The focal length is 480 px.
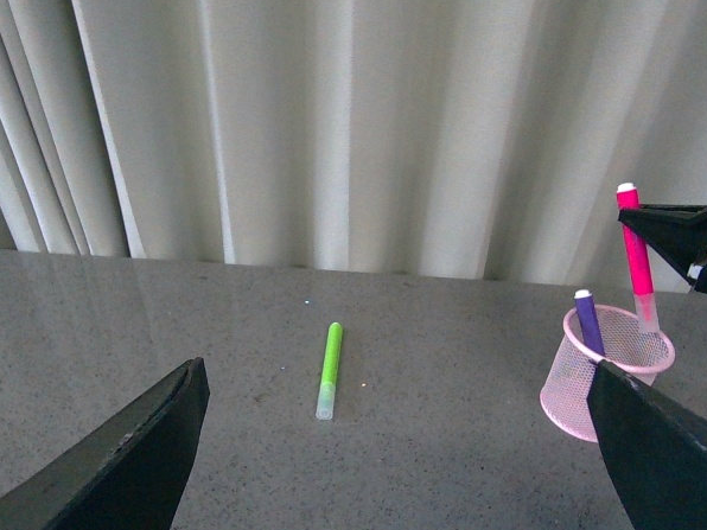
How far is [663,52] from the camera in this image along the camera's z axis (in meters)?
0.528

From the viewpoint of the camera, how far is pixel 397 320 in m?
0.580

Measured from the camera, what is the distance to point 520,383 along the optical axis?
491 millimetres

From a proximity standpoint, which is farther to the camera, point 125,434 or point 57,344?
point 57,344

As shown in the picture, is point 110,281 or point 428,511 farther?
point 110,281

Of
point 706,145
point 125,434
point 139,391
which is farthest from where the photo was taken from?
point 706,145

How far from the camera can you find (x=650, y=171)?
618 millimetres

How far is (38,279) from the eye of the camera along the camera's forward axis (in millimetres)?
629

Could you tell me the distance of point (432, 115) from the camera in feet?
1.920

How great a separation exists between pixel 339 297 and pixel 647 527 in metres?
0.543

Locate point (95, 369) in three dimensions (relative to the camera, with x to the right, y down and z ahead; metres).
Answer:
(-0.268, 0.109, 0.484)

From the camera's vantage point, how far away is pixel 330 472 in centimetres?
38.6

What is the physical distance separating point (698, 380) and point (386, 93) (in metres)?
0.473

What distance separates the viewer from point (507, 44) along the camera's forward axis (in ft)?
1.691

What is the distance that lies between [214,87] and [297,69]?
0.327ft

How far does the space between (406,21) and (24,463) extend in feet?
1.840

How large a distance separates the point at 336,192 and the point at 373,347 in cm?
21.4

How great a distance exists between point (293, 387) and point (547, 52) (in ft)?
1.538

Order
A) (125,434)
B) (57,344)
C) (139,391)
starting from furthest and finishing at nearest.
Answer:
(57,344), (139,391), (125,434)

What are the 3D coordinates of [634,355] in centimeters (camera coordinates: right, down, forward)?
(26.6, 8.6, 44.5)

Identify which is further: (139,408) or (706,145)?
(706,145)

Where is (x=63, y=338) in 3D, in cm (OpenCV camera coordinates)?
(-32.7, 8.3, 52.5)

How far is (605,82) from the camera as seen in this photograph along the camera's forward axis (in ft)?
1.758
